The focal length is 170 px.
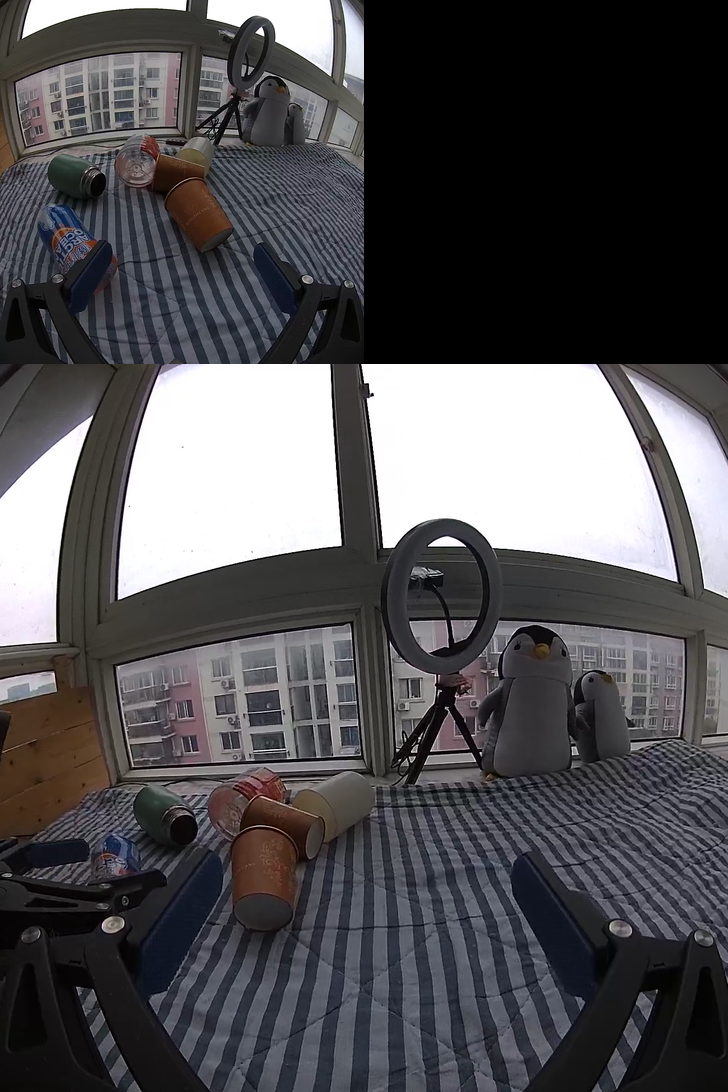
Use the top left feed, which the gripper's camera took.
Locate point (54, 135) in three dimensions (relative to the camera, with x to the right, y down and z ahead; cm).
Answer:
(-48.3, -18.4, 50.7)

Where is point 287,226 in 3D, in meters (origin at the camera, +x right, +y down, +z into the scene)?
(0.194, 0.080, 0.266)

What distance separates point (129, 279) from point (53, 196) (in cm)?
24.3

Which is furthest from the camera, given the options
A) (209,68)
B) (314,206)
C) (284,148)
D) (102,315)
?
(284,148)

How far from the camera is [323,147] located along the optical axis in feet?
1.910

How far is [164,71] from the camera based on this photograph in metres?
0.495

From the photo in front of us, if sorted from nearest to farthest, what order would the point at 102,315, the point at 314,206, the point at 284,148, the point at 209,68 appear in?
the point at 102,315
the point at 314,206
the point at 209,68
the point at 284,148

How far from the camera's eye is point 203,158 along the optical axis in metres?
0.328

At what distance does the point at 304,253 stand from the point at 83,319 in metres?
0.332

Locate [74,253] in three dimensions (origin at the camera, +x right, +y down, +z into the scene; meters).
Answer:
(-0.107, 0.069, 0.136)

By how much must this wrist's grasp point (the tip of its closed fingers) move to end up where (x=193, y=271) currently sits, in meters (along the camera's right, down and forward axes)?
(0.014, 0.072, 0.068)

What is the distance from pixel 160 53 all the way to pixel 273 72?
44.0 cm

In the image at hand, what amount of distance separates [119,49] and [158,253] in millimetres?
567

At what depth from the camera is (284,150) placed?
0.556 metres

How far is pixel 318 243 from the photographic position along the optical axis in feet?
0.758

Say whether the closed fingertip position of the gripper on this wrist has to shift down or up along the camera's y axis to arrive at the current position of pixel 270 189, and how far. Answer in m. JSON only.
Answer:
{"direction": "up", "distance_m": 0.027}

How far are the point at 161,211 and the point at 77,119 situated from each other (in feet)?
1.625

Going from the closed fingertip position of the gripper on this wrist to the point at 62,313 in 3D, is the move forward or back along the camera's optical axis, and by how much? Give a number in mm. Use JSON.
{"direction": "back", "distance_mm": 90}

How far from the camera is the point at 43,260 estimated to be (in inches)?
6.73

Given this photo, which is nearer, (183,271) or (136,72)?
(183,271)

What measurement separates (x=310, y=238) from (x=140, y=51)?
0.669 m

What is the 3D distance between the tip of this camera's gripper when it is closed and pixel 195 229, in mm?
80

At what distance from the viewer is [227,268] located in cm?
20.0

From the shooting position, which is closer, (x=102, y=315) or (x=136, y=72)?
(x=102, y=315)

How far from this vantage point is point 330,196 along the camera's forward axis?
35.4cm

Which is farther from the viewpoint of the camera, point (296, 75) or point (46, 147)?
point (296, 75)

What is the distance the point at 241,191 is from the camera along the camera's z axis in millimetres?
344
